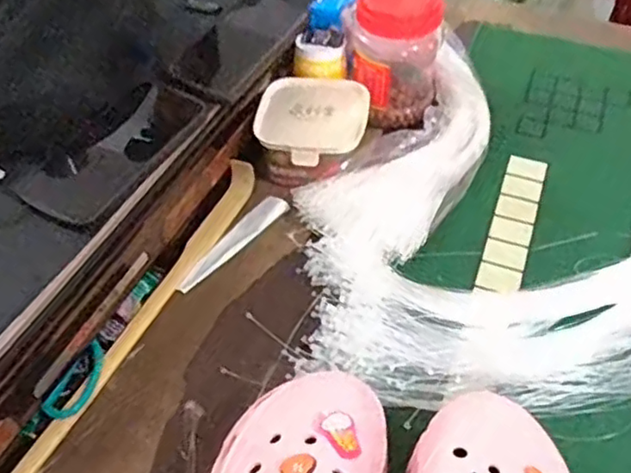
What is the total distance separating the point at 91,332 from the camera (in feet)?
1.740

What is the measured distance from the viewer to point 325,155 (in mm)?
631

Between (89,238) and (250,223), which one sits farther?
(250,223)

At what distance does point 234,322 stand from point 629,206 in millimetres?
399

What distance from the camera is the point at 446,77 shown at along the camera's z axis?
725 mm

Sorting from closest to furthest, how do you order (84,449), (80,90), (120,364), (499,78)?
(84,449) → (120,364) → (80,90) → (499,78)

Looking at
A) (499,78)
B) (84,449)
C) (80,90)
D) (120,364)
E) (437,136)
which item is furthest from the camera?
(499,78)

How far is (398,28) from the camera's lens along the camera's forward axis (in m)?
0.673

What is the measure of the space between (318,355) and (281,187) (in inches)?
7.95

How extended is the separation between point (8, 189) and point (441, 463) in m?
0.392

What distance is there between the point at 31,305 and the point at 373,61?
417 millimetres

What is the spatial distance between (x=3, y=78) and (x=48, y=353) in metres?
0.246

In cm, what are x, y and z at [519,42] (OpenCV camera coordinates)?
(25.5, -24.2, 81.9)

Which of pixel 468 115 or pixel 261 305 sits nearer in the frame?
pixel 261 305

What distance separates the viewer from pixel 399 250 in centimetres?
59.7

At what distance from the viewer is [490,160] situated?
68.9 cm

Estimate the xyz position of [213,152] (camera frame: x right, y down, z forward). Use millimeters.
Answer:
(-98, -80, 624)

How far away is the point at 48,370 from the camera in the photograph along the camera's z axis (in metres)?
0.488

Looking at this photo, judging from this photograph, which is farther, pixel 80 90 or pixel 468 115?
pixel 468 115

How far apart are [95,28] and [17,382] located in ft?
1.105

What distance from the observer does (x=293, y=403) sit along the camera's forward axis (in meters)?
0.433

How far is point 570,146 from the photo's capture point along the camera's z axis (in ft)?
2.299

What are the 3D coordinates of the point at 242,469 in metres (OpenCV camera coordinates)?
(-0.046, 0.147, 0.405)
